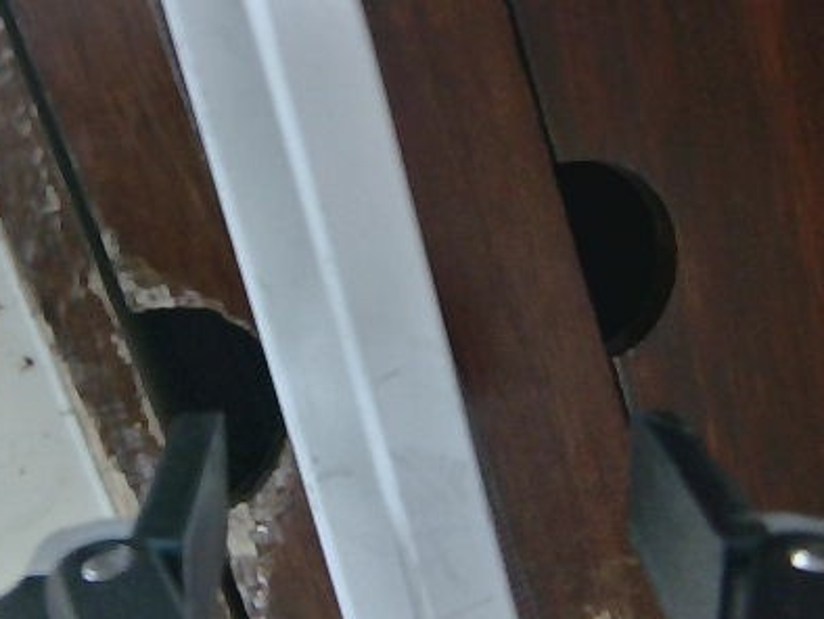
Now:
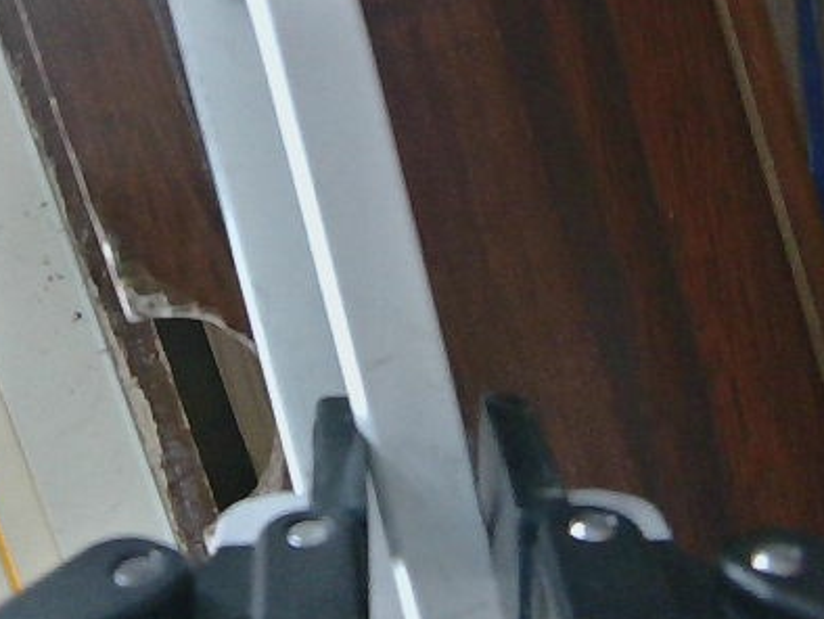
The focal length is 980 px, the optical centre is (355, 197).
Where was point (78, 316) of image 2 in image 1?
[28, 364]
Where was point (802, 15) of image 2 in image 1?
out of view
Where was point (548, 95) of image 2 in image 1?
[723, 25]
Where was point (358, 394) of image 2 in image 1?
moved
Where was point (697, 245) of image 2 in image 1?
out of view
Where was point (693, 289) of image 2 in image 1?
out of view
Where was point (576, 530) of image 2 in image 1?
on the gripper
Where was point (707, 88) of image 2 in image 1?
out of view
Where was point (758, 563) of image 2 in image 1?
on the gripper
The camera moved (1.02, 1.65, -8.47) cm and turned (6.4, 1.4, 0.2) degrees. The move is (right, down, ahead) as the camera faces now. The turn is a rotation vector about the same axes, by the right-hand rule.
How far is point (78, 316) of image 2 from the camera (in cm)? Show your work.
In image 1: (28, 364)
Lens distortion: small
Corrected for the turn = (28, 364) rotated by (-6.4, -1.4, -0.2) degrees = (-7, 483)
Shift in y = 483 - 316 = 167 px
Pixels from centre = 483 - 197 = 286 px
Depth = (focal length * move down - pixels from centre * move ahead) / shift = (980 * 1.65 - 286 * (-8.47)) / 167 = (1617 - (-2422.42)) / 167 = 4039.42 / 167 = 24.2 cm
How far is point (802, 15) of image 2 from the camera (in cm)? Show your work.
In image 1: out of view, so can't triangulate
Depth by eye ≈ 27.3 cm
